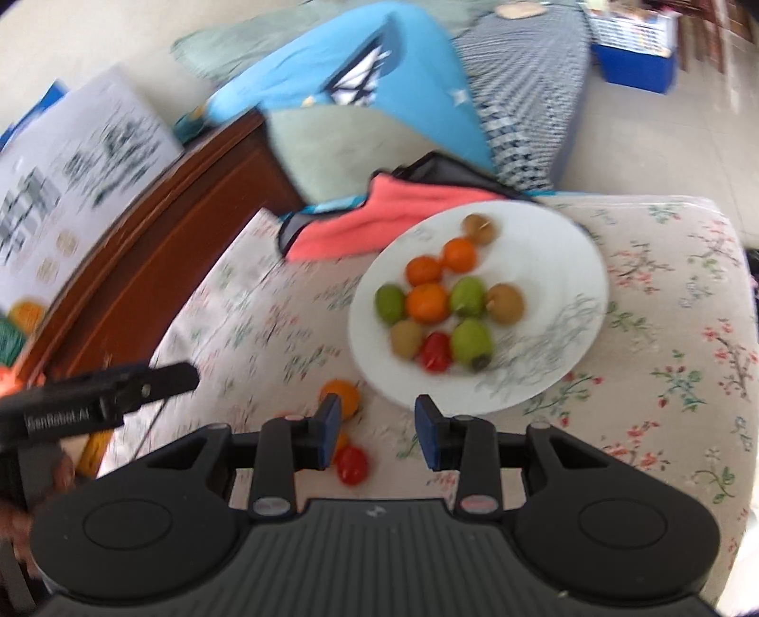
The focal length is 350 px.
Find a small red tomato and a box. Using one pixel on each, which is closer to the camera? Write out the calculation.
Small red tomato: pixel (433, 359), depth ≈ 23.1 cm
Box: pixel (623, 67), depth ≈ 93.6 cm
Compare the depths: 23.1 < 93.6
Answer: small red tomato
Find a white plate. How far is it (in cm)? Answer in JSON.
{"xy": [539, 251], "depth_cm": 25.7}
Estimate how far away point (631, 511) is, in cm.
4.5
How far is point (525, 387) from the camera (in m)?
0.193
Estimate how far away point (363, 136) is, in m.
0.396
